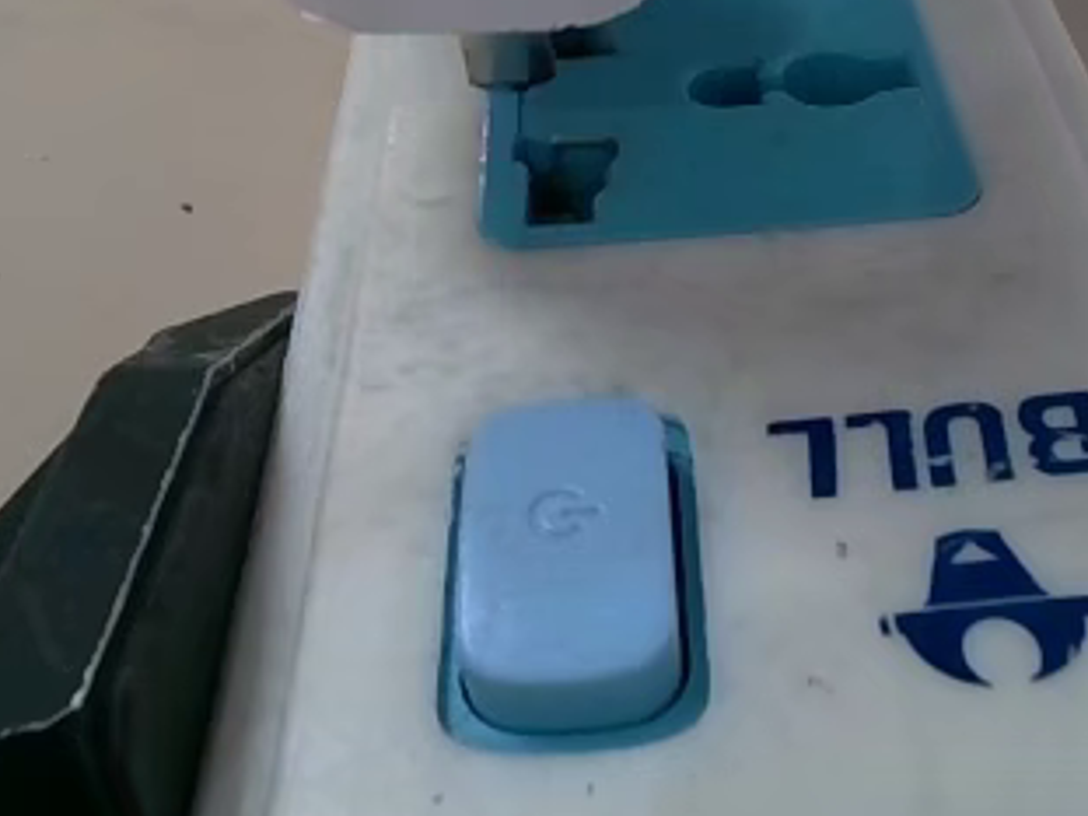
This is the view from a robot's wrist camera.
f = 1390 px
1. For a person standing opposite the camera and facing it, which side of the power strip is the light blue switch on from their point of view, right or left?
right
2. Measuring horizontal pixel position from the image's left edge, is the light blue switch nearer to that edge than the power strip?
yes
